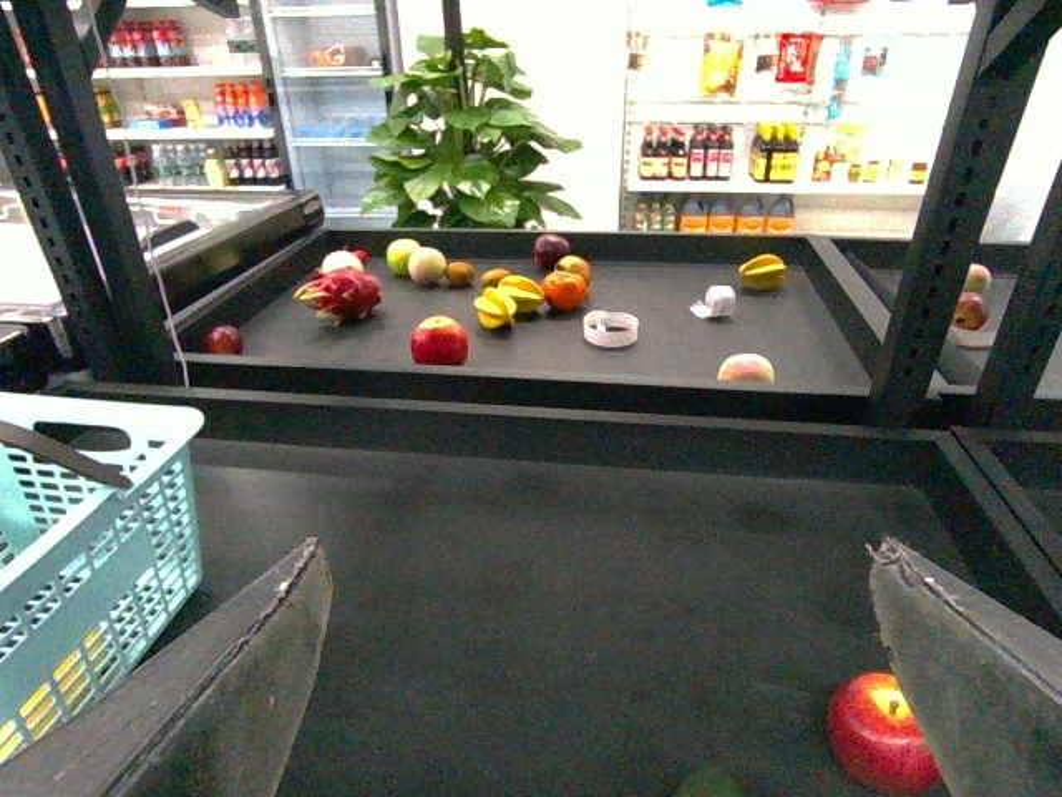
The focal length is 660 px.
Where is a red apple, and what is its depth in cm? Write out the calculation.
Location: (440, 339)
Edge pixels: (412, 340), (467, 340)
Apparent size = 467 - 412 = 55 px
Real size ≈ 8.7 cm
Distance from the camera = focal length × real size / apparent size = 660 × 8.7 / 55 = 104.4 cm
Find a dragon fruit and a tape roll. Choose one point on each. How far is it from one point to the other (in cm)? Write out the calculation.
Dragon fruit: at (344, 294), depth ≈ 120.2 cm
Tape roll: at (606, 331), depth ≈ 115.4 cm
Difference in the image plane ≈ 47.7 cm
Depth difference = 120.2 - 115.4 = 4.8 cm
Total distance = √(difference in the image plane² + depth difference²) = √(47.7² + 4.8²) = 47.9 cm
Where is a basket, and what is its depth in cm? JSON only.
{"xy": [102, 563], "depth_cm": 49.8}
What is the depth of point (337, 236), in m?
1.57
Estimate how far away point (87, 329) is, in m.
0.90
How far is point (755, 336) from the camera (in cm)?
115.4
